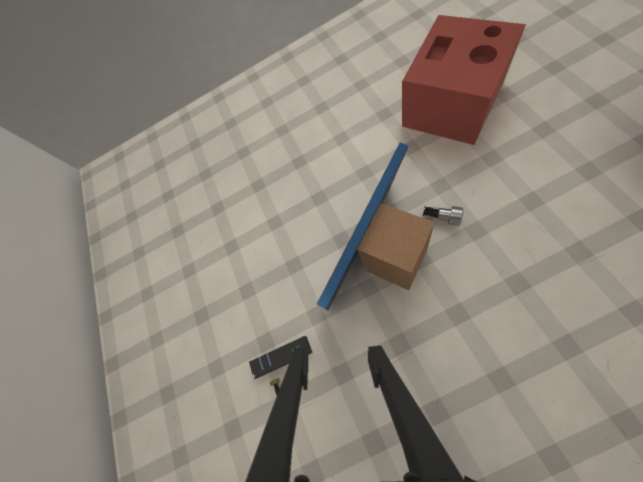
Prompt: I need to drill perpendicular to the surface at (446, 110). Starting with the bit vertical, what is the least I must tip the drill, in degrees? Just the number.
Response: 90

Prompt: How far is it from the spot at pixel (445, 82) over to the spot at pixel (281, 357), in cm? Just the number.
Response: 30.5

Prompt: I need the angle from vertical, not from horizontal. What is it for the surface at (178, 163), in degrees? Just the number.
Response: 90

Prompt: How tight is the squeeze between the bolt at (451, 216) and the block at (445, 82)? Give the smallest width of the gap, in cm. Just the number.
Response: 8.2

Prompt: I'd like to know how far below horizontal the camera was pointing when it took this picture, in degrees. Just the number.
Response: 66

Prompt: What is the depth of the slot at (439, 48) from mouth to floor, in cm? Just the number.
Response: 1.1

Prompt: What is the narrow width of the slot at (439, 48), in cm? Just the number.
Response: 1.7

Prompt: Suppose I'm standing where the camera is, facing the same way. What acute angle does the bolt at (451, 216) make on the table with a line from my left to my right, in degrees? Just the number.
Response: 17

